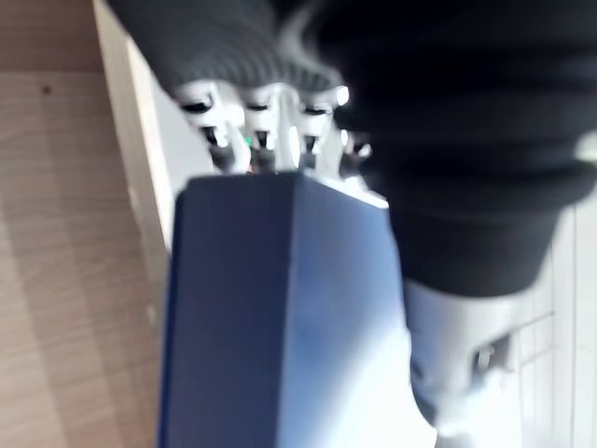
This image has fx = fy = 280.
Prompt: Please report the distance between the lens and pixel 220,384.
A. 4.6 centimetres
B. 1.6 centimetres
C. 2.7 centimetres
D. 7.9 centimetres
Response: D

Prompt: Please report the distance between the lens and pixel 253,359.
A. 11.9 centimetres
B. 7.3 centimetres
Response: B

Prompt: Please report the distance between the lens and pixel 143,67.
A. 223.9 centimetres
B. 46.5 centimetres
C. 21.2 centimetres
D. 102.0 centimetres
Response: C

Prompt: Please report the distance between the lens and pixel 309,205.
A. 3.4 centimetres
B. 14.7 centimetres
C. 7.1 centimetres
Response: C

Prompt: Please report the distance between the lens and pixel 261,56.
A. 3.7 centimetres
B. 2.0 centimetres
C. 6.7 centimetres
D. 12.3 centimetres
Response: C

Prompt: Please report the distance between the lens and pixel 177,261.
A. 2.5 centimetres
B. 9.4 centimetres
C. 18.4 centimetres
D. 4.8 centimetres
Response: B

